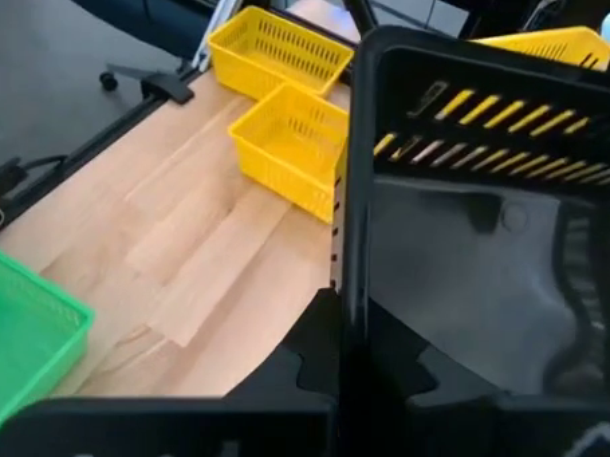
- Find the depth of the surface at 444,58. Answer in inches. Tell me briefly.
- Somewhere near 4.0 inches.
- Of the surface at 217,169 and the surface at 527,308, which one is farther from the camera? Tell me briefly.
- The surface at 217,169 is farther.
- Between the surface at 451,271 and the surface at 58,341, which is at greater depth? Tell me briefly.
- The surface at 58,341 is farther.
- What depth would a depth sensor at the camera report for the surface at 197,216, in inches? Tell me briefly.
- 16.6 inches.
- What is the depth value of the surface at 113,279, in inches? Tell me briefly.
- Roughly 14.4 inches.
